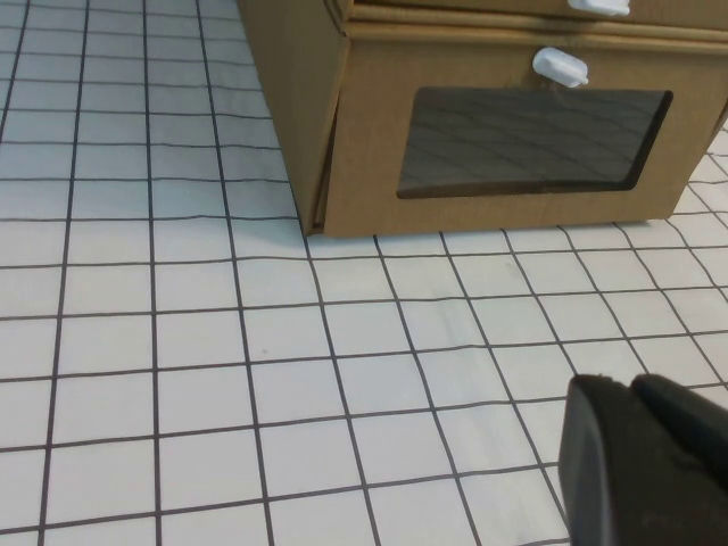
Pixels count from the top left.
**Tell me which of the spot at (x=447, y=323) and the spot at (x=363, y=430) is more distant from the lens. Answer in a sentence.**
Comparing the spot at (x=447, y=323) with the spot at (x=363, y=430), the object at greater depth is the spot at (x=447, y=323).

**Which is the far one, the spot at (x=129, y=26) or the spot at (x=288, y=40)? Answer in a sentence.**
Comparing the spot at (x=288, y=40) and the spot at (x=129, y=26), the more distant object is the spot at (x=129, y=26).

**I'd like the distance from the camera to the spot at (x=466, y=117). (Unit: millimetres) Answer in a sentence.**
The depth at the spot at (x=466, y=117) is 428 mm.

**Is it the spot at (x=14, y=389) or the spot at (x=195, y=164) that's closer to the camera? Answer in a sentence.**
Between the spot at (x=14, y=389) and the spot at (x=195, y=164), the one more in the foreground is the spot at (x=14, y=389).

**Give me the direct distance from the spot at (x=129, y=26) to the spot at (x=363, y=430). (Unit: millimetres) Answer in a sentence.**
The actual distance between the spot at (x=129, y=26) and the spot at (x=363, y=430) is close to 437 mm.

